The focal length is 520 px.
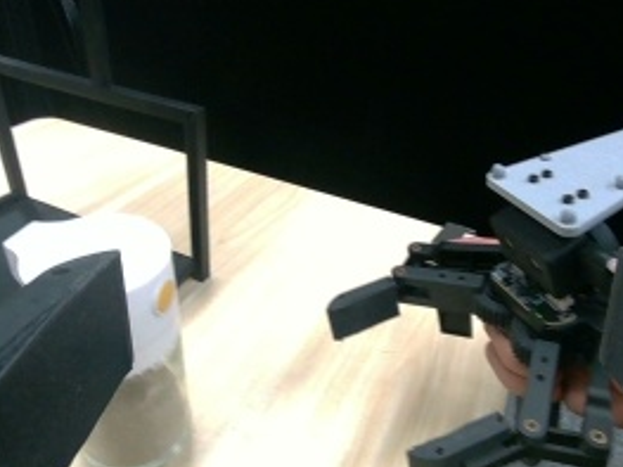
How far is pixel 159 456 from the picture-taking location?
259 mm

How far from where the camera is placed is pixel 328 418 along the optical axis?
0.30 m

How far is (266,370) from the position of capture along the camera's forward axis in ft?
1.06

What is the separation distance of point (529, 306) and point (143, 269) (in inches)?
6.78

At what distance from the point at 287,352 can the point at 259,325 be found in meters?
0.03

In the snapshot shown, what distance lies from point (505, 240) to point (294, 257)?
0.22 metres

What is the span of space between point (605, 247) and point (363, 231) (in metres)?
0.27

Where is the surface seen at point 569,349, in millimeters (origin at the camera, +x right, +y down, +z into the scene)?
(118, 53, 231)

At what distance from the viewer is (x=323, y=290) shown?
392 millimetres

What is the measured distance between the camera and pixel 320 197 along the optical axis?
1.693 feet

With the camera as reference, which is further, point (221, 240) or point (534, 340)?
point (221, 240)

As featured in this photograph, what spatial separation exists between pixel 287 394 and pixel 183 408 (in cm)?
7.0

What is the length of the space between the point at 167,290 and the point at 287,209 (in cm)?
27.8

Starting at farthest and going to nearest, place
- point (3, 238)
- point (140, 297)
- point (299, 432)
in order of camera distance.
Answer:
point (3, 238)
point (299, 432)
point (140, 297)

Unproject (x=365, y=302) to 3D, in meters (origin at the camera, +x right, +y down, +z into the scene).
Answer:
(0.029, 0.036, 0.273)

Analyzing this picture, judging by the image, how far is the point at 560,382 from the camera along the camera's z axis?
0.23 meters

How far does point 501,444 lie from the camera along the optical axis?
7.69 inches

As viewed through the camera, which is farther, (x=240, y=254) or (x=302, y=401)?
(x=240, y=254)

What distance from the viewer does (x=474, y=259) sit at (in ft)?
0.92

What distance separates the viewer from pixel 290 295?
15.22 inches

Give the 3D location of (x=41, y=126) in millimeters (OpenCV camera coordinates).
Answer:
(-315, -125, 605)

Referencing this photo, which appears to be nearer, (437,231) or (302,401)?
(302,401)

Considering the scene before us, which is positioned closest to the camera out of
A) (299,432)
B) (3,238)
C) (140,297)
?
(140,297)
